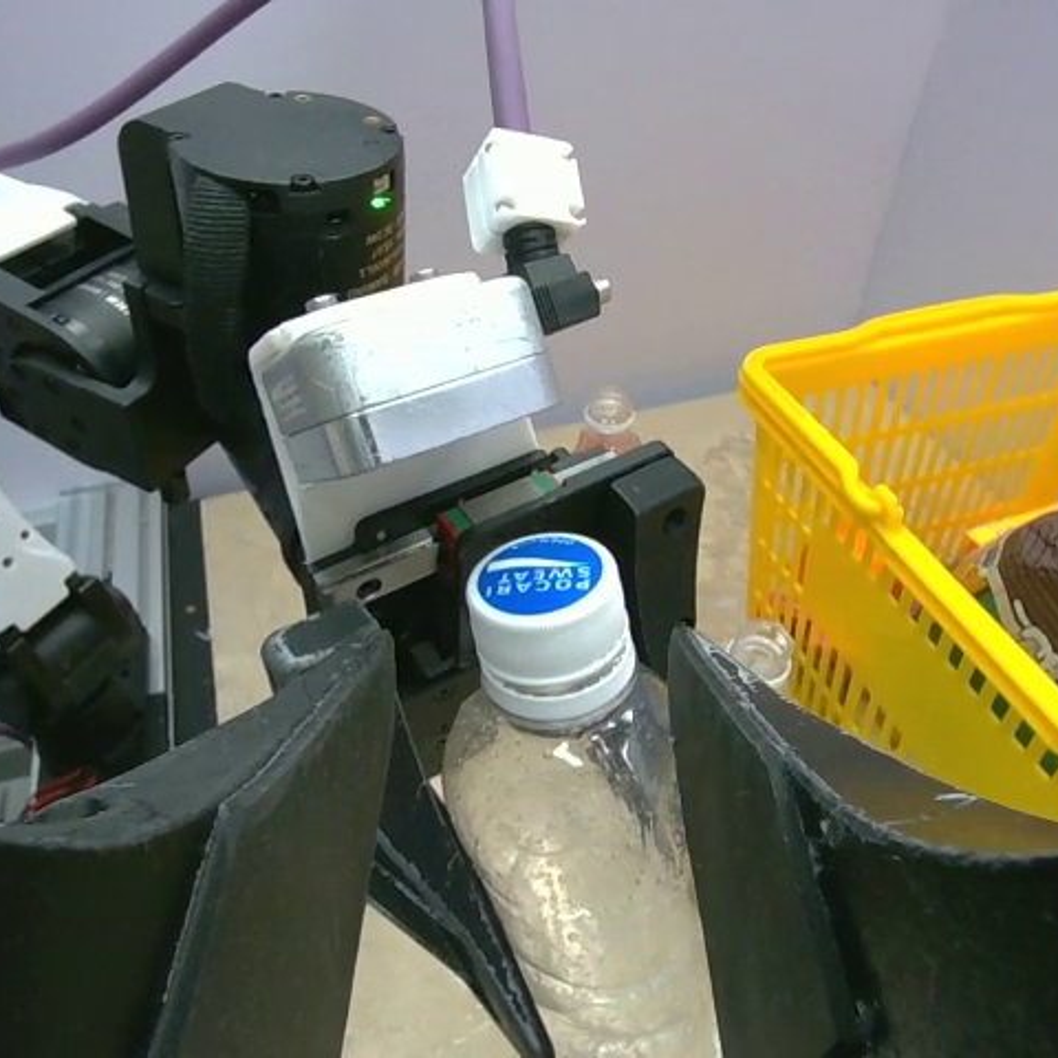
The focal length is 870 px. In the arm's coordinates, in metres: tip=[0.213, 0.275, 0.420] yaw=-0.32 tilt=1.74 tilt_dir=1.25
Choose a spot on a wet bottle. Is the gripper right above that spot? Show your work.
Wet bottle: pixel (558, 754)
Spot straight below the gripper: (527, 682)
Offset right in the image: about 0.005 m
Offset up in the image: about -0.002 m
Image right, in the arm's axes = (cos(yaw), sin(yaw)) = (cos(-0.32), sin(-0.32)) = (0.949, -0.315)
Image up, in the arm's axes = (-sin(yaw), cos(yaw)) = (0.315, 0.949)
Move = offset right * image right + offset up * image up = 0.005 * (0.949, -0.315) + (-0.002) * (0.315, 0.949) = (0.004, -0.003) m
Goal = tip + move = (0.213, 0.275) + (0.004, -0.003) = (0.217, 0.272) m
Distance to move = sqrt(0.004^2 + (-0.003)^2) = 0.005 m
Lined up (within 0.02 m)? 0.005 < 0.02, so yes
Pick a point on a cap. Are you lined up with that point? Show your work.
Cap: pixel (549, 622)
Spot straight below the gripper: (527, 682)
Offset right in the image: about 0.004 m
Offset up in the image: about 0.004 m
Image right, in the arm's axes = (cos(yaw), sin(yaw)) = (cos(-0.32), sin(-0.32)) = (0.949, -0.315)
Image up, in the arm's axes = (-sin(yaw), cos(yaw)) = (0.315, 0.949)
Move = offset right * image right + offset up * image up = 0.004 * (0.949, -0.315) + 0.004 * (0.315, 0.949) = (0.005, 0.003) m
Goal = tip + move = (0.213, 0.275) + (0.005, 0.003) = (0.218, 0.278) m
Distance to move = sqrt(0.005^2 + 0.003^2) = 0.006 m
Lined up (within 0.02 m)? 0.006 < 0.02, so yes
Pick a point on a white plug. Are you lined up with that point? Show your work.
White plug: pixel (521, 177)
Spot straight below the gripper: (527, 682)
Offset right in the image: about -0.001 m
Offset up in the image: about 0.061 m
Image right, in the arm's axes = (cos(yaw), sin(yaw)) = (cos(-0.32), sin(-0.32)) = (0.949, -0.315)
Image up, in the arm's axes = (-sin(yaw), cos(yaw)) = (0.315, 0.949)
Move = offset right * image right + offset up * image up = -0.001 * (0.949, -0.315) + 0.061 * (0.315, 0.949) = (0.018, 0.058) m
Goal = tip + move = (0.213, 0.275) + (0.018, 0.058) = (0.231, 0.333) m
Distance to move = sqrt(0.018^2 + 0.058^2) = 0.061 m
Lined up (within 0.02 m)? 0.061 >= 0.02, so no
